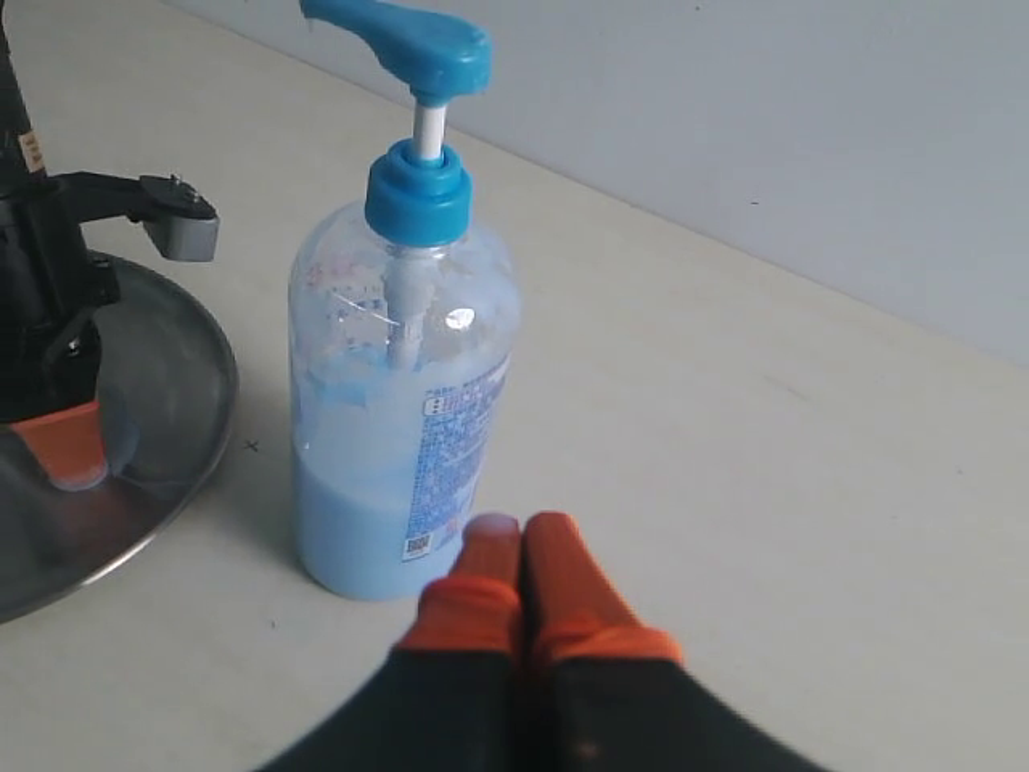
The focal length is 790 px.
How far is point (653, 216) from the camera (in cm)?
65.7
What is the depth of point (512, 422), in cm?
47.1
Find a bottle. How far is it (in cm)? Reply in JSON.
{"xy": [405, 306], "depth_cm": 26.5}
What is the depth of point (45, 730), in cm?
31.5
